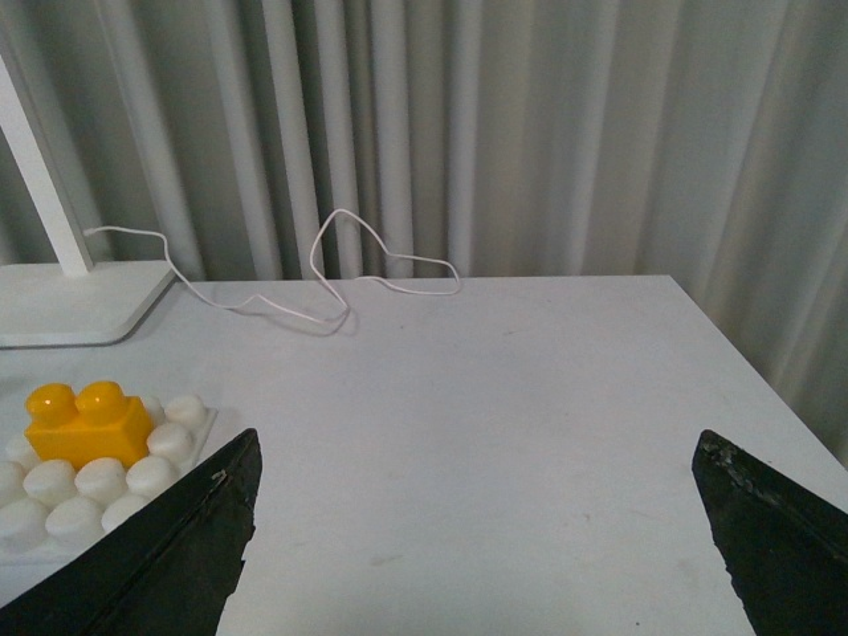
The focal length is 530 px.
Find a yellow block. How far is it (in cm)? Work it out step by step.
Pixel: (86, 420)
Opposite edges: (89, 384), (89, 461)
Size in pixels = 461 − 384 = 77 px
True size ≈ 5.0 cm
Distance from the camera = focal length × true size / size in pixels = 530 × 5.0 / 77 = 34.4 cm
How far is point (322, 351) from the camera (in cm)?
48.4
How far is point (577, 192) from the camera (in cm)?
58.4
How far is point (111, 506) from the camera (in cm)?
30.6
